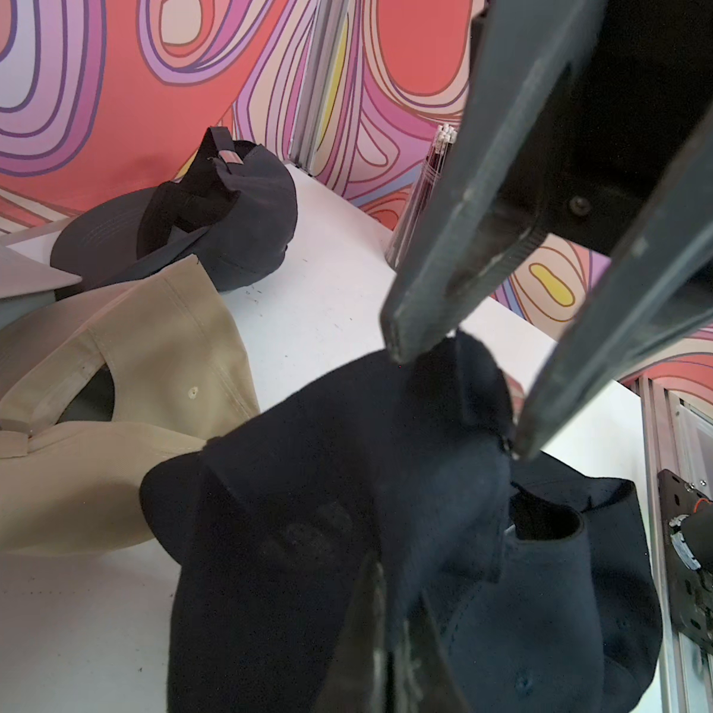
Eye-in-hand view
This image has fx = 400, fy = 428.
Looking at the image, how far left or right of the fingertips is the tan cap at [23, 481]? Report lengths in cm. Roughly is fine. Use signs: + is left. 16
What's the approach-axis offset to the tan cap at [23, 481] from the fingertips? Report lengths in cm. Roughly is fine. 7
